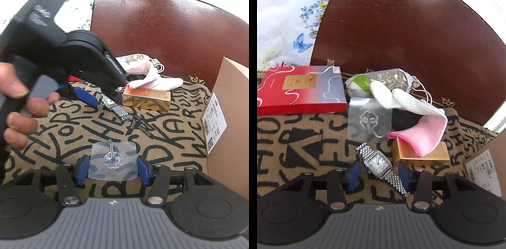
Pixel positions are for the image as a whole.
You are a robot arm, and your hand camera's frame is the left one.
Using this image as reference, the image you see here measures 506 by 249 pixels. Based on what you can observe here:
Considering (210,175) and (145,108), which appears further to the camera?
(145,108)

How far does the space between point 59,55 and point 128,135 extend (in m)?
0.134

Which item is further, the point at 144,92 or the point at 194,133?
the point at 144,92

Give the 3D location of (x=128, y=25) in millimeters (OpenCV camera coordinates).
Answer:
(16, -248, 296)

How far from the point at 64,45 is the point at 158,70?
0.237m

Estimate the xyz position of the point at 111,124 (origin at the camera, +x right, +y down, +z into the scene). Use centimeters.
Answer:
(-2.0, -0.1, 21.3)

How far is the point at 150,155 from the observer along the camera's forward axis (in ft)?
0.565

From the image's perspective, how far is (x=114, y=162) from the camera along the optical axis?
0.161m

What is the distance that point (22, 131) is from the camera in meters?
0.094

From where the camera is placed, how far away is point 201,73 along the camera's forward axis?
315 millimetres

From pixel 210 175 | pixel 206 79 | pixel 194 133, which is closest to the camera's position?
pixel 210 175

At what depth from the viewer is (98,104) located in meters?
0.248

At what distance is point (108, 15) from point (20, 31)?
31.8 cm

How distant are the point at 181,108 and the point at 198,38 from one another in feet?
0.635

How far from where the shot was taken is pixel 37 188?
0.192 ft

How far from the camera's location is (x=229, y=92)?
0.446 feet

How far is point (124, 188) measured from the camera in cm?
13.8
